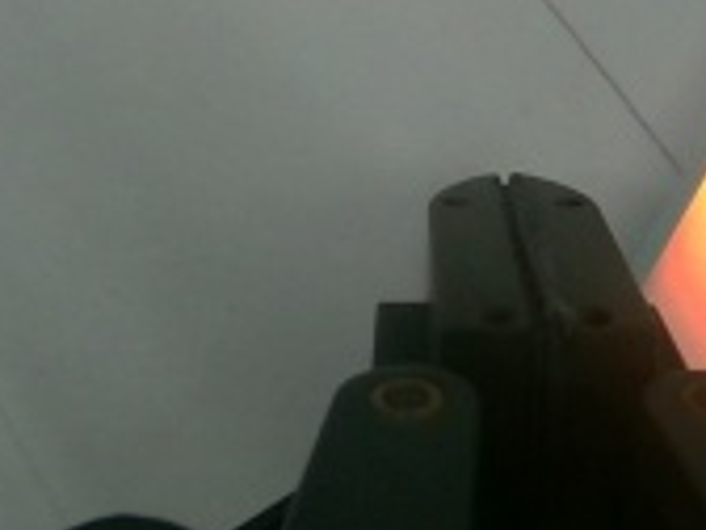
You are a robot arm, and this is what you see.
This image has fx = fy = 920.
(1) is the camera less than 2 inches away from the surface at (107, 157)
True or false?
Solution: False
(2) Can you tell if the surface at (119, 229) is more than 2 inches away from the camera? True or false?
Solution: True
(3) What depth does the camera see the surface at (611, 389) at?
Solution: Its depth is about 3.0 inches.
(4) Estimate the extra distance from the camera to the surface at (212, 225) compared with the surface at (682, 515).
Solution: Depth difference is 2.5 inches.
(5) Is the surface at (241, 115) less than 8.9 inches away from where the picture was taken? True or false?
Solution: True
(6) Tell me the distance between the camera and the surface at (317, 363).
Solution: 4.7 inches or so.
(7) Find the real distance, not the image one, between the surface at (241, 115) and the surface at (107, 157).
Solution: I'd say 0.8 inches.
